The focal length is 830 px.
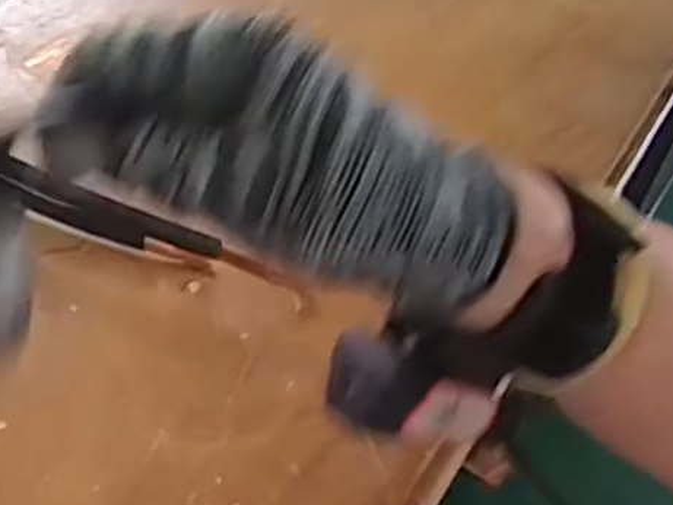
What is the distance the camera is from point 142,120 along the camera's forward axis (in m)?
0.223

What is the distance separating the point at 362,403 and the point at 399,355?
2.0 cm

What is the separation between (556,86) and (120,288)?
0.451 m

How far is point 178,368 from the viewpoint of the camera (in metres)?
0.500

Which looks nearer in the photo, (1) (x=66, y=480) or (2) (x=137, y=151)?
(2) (x=137, y=151)

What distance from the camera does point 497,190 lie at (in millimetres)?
242

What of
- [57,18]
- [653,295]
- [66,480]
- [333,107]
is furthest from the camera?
[57,18]

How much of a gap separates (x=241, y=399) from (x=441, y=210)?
0.973ft

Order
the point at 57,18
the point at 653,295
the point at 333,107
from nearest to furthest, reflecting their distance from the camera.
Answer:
the point at 333,107 < the point at 653,295 < the point at 57,18

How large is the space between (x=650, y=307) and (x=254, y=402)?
0.271m

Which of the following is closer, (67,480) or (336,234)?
(336,234)

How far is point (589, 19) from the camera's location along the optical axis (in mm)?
913

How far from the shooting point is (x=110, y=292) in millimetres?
531

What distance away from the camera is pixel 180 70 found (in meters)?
0.217

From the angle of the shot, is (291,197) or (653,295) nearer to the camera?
(291,197)

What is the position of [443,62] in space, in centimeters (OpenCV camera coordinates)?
(9.9, -18.1, 80.9)

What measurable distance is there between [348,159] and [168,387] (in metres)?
0.308

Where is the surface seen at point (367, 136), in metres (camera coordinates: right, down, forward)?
(0.008, -0.031, 0.223)

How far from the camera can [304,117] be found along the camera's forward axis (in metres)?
0.215

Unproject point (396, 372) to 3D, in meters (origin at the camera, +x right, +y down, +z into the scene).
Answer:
(0.019, 0.039, 0.277)

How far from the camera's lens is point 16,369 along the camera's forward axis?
47.3cm

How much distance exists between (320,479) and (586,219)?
0.258 meters

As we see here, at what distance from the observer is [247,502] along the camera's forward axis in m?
0.451
